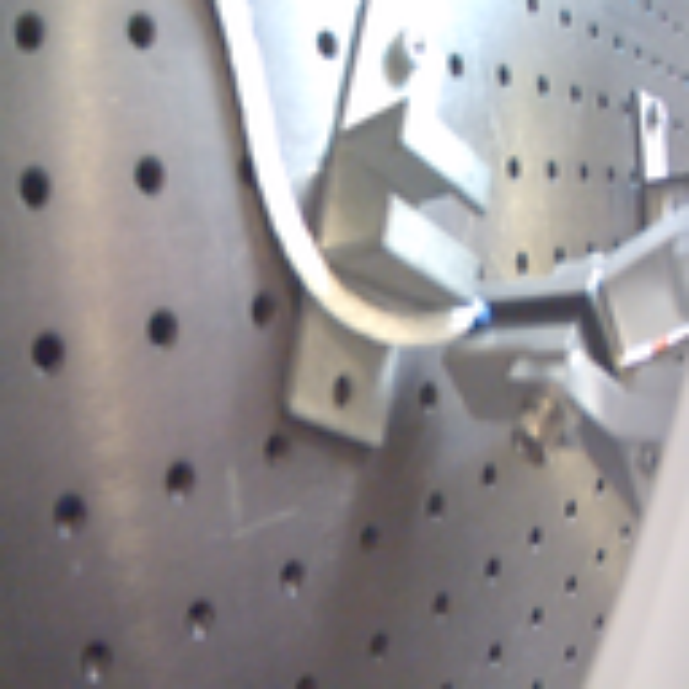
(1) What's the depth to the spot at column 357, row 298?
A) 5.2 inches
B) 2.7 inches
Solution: A
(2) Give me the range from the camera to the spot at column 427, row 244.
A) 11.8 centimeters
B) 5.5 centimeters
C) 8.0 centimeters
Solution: A
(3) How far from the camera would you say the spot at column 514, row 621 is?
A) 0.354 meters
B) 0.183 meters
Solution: B
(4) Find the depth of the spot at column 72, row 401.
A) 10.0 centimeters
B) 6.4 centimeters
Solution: A
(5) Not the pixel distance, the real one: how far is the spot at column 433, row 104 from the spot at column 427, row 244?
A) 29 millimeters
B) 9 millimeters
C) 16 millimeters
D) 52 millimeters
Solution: D
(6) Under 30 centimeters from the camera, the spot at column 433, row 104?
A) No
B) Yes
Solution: B
